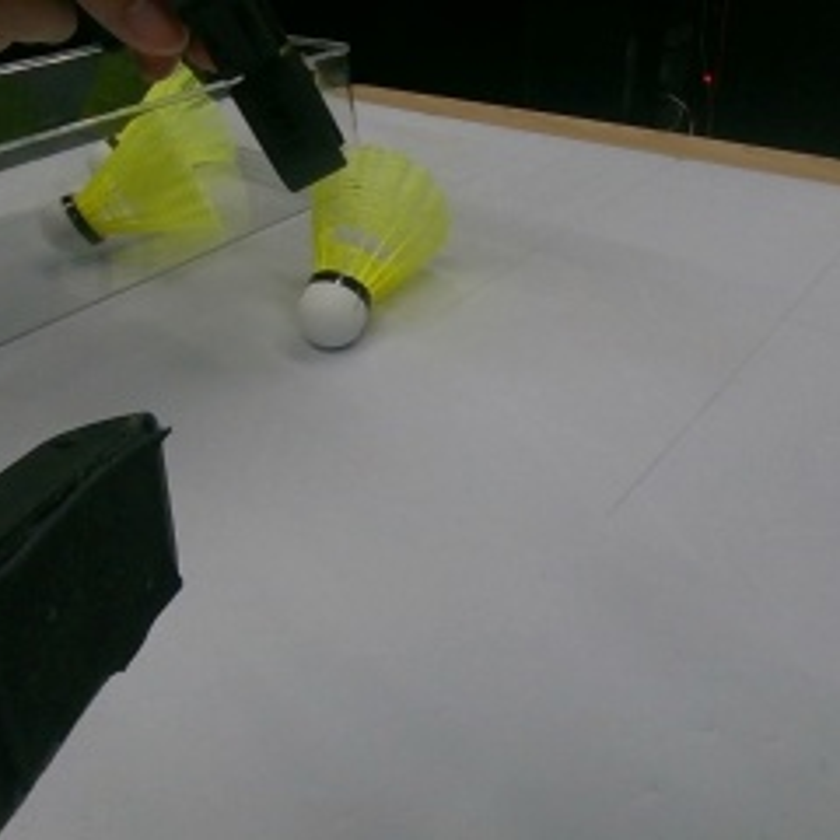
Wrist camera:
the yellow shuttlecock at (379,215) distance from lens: 11.9 inches
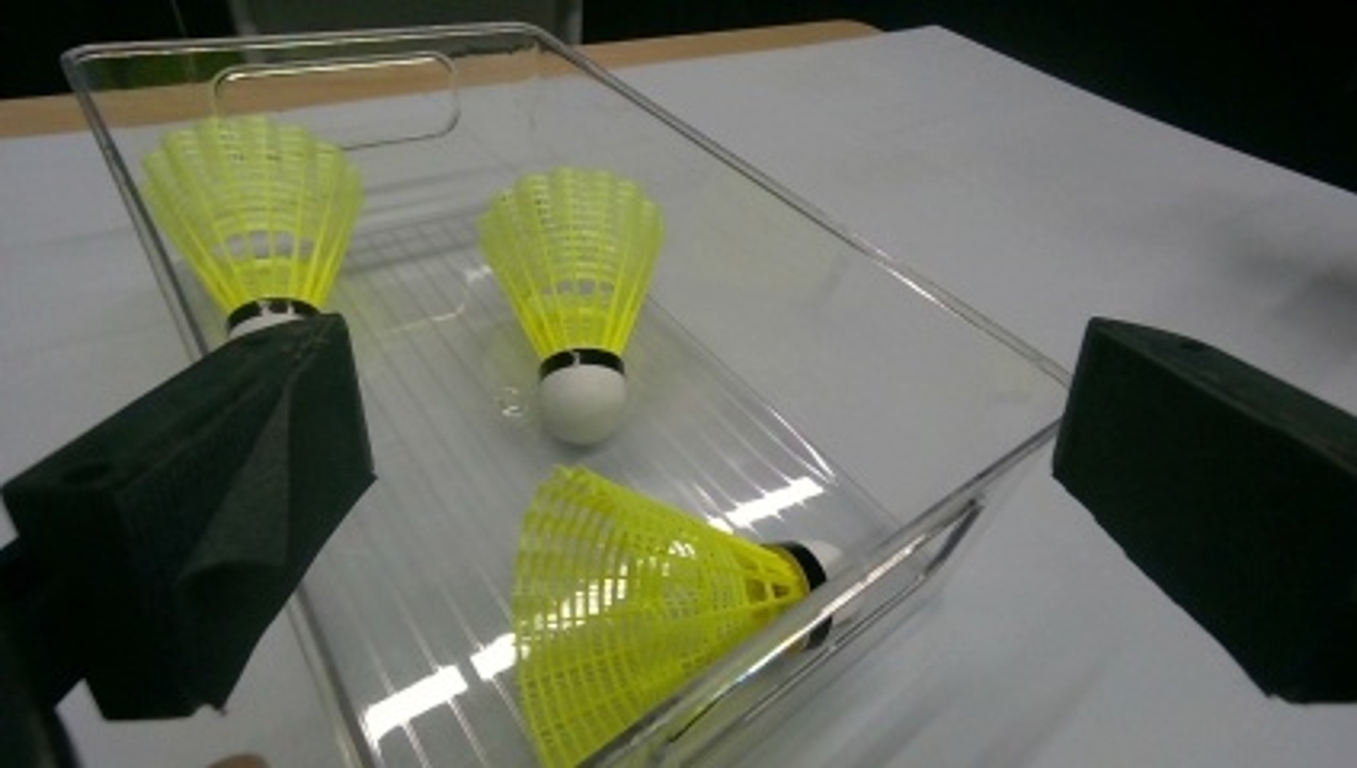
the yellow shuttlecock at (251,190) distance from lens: 8.3 inches
